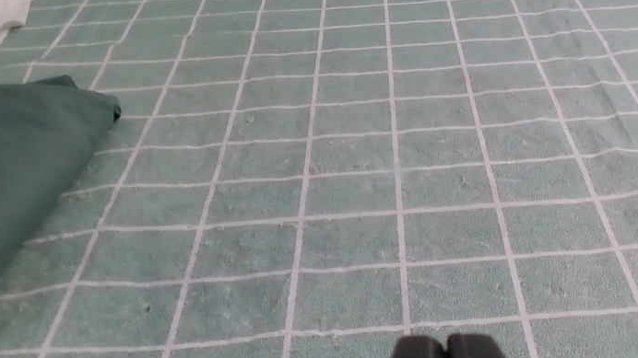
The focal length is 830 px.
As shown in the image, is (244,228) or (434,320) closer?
(434,320)

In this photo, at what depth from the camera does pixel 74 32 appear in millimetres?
648

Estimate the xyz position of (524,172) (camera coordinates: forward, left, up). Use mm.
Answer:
(423, -106, 3)

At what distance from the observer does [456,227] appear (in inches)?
15.29

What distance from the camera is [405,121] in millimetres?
482

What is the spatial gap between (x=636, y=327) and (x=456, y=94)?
0.725 ft

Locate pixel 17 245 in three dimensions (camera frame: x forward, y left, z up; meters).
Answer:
(0.394, 0.133, -0.030)

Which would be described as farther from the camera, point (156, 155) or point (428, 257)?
point (156, 155)

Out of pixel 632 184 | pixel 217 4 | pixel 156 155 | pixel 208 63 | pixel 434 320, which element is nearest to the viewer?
pixel 434 320

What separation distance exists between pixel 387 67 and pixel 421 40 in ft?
0.15

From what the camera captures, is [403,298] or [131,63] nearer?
[403,298]

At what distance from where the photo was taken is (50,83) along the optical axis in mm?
494

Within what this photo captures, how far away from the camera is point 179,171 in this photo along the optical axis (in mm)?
461

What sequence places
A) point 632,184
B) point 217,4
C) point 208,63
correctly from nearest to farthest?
point 632,184 → point 208,63 → point 217,4

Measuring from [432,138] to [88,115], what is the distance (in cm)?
18.9

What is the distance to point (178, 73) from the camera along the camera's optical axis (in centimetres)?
57.1

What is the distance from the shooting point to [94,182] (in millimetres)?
459

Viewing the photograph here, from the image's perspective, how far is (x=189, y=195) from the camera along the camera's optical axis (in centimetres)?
43.9

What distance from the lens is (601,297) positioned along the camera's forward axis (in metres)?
0.34

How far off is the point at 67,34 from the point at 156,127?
0.18 m

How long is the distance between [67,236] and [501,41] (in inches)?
12.21

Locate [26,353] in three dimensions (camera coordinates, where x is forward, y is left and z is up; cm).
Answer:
(35.5, 11.7, -7.1)

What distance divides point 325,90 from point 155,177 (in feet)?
0.41
